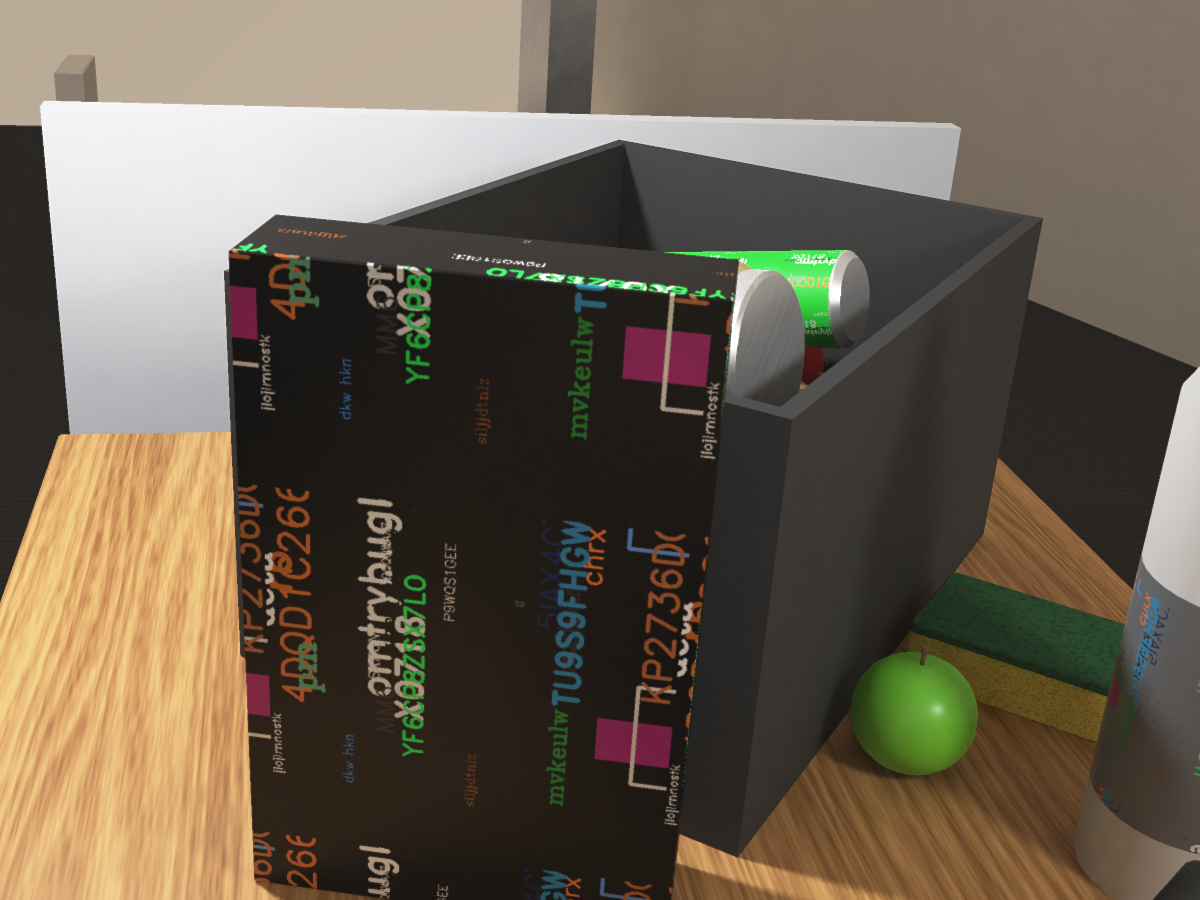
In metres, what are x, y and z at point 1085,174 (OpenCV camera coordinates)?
(1.173, -0.665, 3.592)

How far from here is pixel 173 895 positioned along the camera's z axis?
2.102ft

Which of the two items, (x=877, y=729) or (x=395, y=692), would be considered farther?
(x=877, y=729)

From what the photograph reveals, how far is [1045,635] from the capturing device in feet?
2.685

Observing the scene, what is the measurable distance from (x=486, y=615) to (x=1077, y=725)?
37.2cm

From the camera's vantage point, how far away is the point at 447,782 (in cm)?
61.6

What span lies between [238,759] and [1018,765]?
395 mm

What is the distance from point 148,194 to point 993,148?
308.8 cm

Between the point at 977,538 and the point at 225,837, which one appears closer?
the point at 225,837

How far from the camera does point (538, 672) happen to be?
1.932 feet

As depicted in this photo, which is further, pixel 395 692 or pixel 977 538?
pixel 977 538

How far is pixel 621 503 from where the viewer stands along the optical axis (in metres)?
0.554

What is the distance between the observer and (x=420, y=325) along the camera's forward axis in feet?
1.760

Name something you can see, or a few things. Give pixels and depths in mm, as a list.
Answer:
- box (472, 555): 572 mm

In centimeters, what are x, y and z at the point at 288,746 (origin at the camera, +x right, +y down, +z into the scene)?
(-13.0, 12.4, 62.0)

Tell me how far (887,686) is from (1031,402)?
8.342ft

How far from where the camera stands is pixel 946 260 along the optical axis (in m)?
0.949

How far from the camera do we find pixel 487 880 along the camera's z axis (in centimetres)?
63.4
